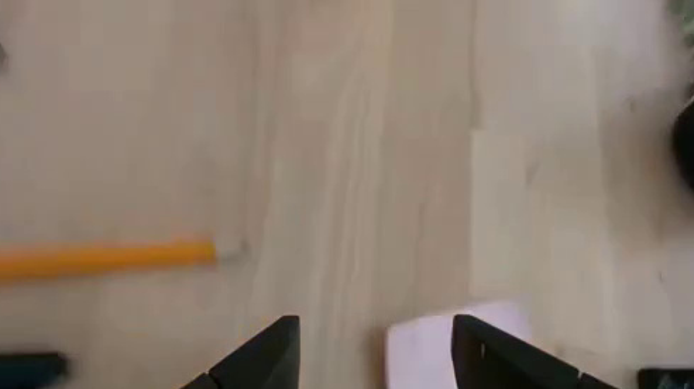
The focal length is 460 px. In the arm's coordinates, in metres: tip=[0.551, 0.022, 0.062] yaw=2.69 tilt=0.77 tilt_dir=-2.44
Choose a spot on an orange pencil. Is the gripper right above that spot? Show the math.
Orange pencil: pixel (48, 261)
Going straight down, the gripper lands at: (301, 357)
Offset right in the picture: about -0.080 m
Offset up in the picture: about 0.022 m
Picture right, in the arm's axes = (cos(yaw), sin(yaw)) = (cos(2.69), sin(2.69)) = (-0.900, 0.436)
Picture up, in the arm's axes = (-sin(yaw), cos(yaw)) = (-0.436, -0.900)
Move = offset right * picture right + offset up * picture up = -0.080 * (-0.900, 0.436) + 0.022 * (-0.436, -0.900) = (0.062, -0.055) m
Goal = tip + move = (0.551, 0.022) + (0.062, -0.055) = (0.613, -0.033) m
Length of the move = sqrt(0.062^2 + (-0.055)^2) = 0.083 m
Lined up (within 0.02 m)? 0.083 >= 0.02, so no
